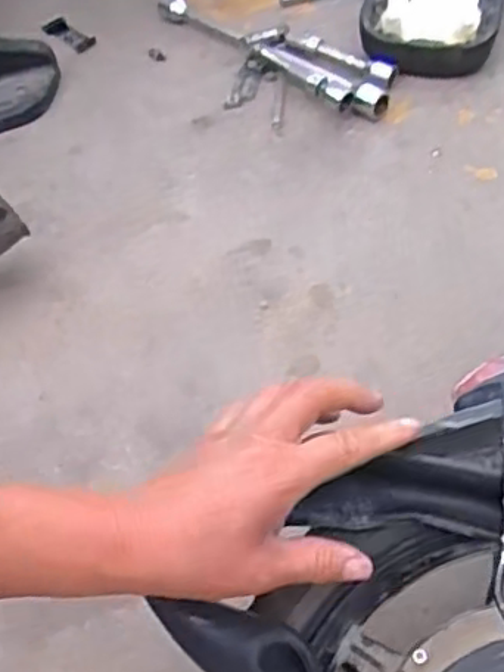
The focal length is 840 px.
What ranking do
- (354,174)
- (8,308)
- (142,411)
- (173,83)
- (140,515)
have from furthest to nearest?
1. (173,83)
2. (354,174)
3. (8,308)
4. (142,411)
5. (140,515)

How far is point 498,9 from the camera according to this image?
3.191ft

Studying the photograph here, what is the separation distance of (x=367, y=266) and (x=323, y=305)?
0.201 feet

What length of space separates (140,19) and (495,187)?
0.508 meters

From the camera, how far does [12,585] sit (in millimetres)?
354

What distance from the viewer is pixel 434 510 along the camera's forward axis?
42.8 centimetres

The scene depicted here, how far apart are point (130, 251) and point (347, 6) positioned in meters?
0.483

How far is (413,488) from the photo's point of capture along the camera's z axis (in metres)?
0.429

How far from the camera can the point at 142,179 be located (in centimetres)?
87.2

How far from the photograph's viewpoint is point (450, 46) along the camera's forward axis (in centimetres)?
91.9

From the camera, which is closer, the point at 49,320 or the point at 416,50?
the point at 49,320

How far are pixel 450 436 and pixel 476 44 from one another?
59.8 cm

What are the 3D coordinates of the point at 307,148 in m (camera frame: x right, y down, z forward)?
(0.058, -0.196, 0.898)

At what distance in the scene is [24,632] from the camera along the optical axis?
1.877 ft

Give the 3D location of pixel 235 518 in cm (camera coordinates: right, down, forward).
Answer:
(-0.8, 8.3, 37.3)

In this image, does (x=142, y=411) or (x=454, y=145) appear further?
(x=454, y=145)

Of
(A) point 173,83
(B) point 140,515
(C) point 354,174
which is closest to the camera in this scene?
(B) point 140,515

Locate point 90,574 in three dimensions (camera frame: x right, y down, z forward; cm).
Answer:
(-7.1, 10.5, 36.0)

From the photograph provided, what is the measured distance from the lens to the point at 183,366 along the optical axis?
2.353 ft

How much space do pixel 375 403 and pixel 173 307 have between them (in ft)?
1.179

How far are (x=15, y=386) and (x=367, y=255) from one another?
339mm

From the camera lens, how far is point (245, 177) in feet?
2.873
